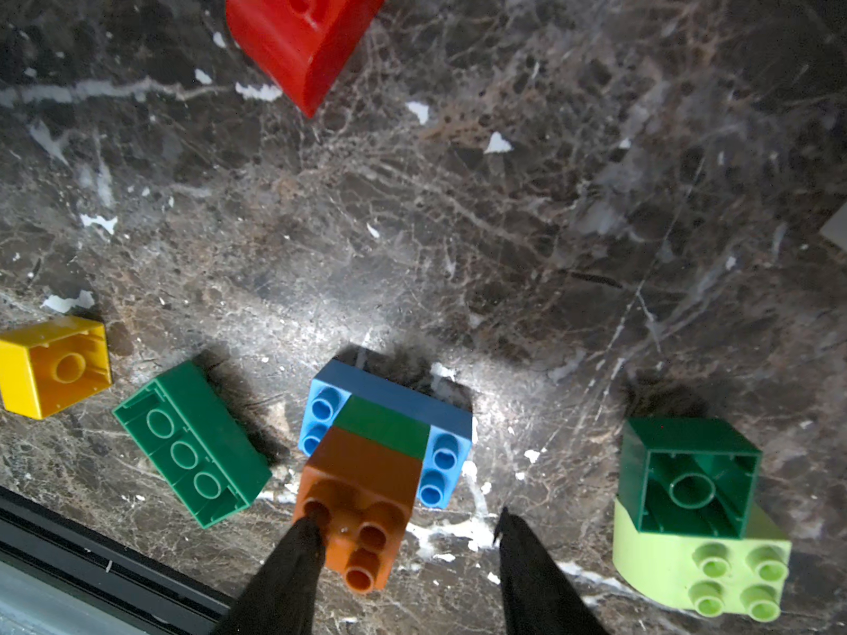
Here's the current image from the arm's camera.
**Is the orange brick seen at (359, 483) or the green square brick seen at (689, 479) nearer my end effector?**
The orange brick.

